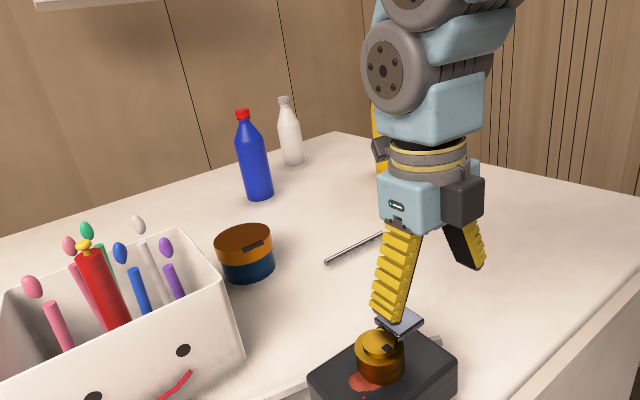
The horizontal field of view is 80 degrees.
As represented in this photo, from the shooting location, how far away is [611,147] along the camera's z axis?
140.6 cm

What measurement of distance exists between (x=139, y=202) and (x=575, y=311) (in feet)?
3.300

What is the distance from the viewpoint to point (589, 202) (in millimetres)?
714

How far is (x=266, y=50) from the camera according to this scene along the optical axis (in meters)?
1.617

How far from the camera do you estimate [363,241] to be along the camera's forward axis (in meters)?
0.681

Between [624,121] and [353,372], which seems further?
[624,121]

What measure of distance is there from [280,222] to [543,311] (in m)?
0.505

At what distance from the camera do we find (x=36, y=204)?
1309 millimetres

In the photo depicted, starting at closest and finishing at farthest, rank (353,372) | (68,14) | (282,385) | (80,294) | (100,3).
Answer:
(353,372)
(282,385)
(80,294)
(100,3)
(68,14)

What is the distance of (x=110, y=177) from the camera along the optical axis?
4.640 feet

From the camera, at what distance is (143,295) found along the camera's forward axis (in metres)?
0.428

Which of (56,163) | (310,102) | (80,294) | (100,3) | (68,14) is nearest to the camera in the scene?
(80,294)

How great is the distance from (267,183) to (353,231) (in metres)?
0.286

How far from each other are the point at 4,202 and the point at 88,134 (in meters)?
0.337

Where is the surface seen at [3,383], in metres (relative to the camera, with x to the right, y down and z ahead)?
(-0.272, 0.158, 0.330)

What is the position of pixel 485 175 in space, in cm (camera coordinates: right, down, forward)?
(38.3, -5.7, 89.0)

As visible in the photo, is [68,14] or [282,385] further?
[68,14]

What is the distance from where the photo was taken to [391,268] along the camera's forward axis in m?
0.342

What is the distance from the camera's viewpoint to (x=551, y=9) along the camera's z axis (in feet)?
4.635

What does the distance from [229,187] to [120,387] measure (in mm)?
708

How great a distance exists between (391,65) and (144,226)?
1.155ft

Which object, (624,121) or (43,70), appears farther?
(624,121)

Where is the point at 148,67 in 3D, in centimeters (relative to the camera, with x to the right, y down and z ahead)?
(-62.0, -47.9, 138.7)
